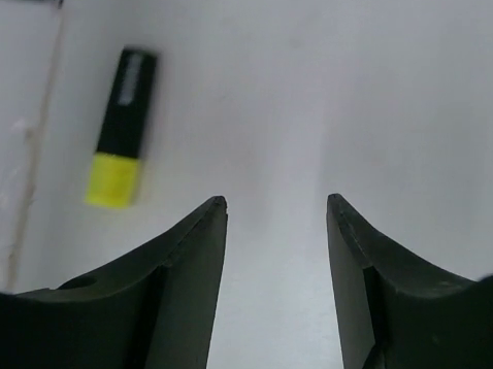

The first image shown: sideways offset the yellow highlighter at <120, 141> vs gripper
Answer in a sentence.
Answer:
The TCP must translate sideways to align with the yellow highlighter at <120, 141>, by 0.104 m to the left.
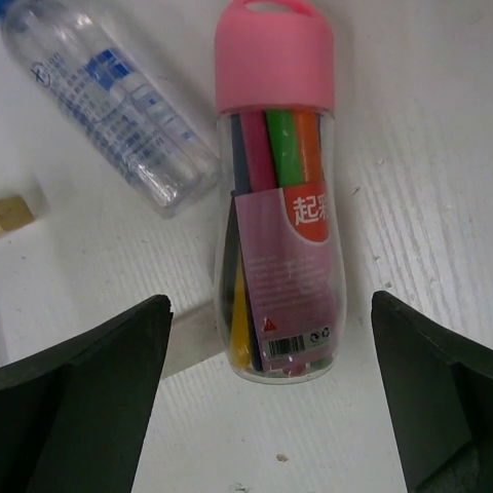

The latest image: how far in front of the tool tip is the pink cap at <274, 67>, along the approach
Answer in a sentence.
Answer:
The approach-axis offset between the TCP and the pink cap at <274, 67> is 0.043 m.
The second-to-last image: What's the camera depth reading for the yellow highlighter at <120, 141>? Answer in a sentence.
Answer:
In camera coordinates, the yellow highlighter at <120, 141> has a depth of 0.261 m.
